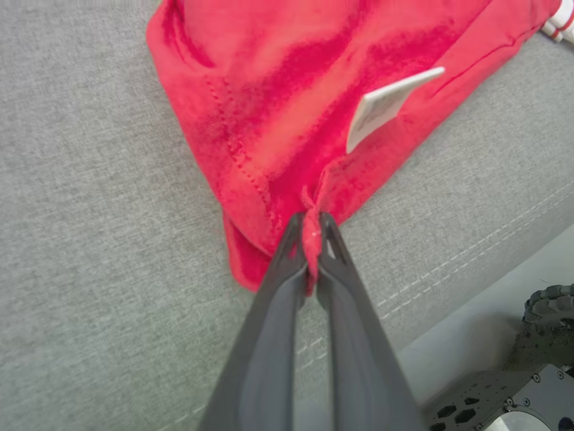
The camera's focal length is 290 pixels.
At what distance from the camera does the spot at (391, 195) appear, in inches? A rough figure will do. 5 inches
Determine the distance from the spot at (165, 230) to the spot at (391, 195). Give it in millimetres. 95 millimetres
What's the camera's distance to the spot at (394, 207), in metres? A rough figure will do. 0.13 metres
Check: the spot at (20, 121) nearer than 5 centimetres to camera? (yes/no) No
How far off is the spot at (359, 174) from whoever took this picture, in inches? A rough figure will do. 5 inches
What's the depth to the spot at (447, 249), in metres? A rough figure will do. 0.13 metres
